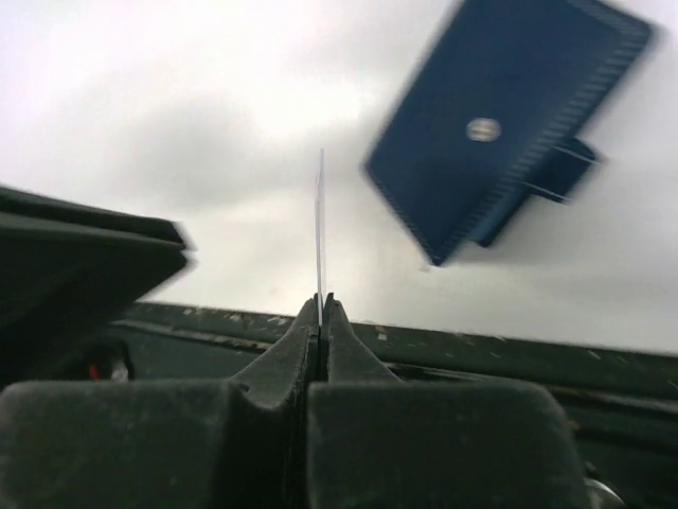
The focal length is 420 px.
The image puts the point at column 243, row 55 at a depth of 9.8 in.
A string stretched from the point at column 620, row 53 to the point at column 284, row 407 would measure 5.6 in.
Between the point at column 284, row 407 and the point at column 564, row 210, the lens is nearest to the point at column 284, row 407.
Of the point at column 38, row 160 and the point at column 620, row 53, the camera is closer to the point at column 620, row 53.
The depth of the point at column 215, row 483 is 1.4 in.
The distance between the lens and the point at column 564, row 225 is 7.1 in.
